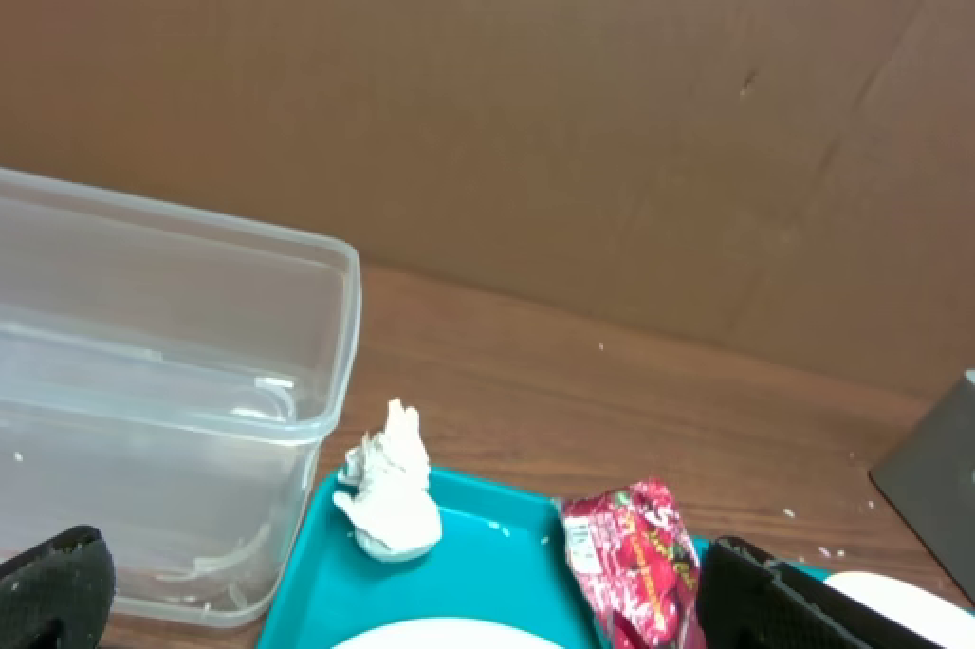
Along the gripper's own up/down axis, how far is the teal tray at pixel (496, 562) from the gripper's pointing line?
Down 6.7 in.
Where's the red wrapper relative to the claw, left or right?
Right.
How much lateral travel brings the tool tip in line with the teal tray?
Right 1.8 in.
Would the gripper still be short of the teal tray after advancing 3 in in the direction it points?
Yes.
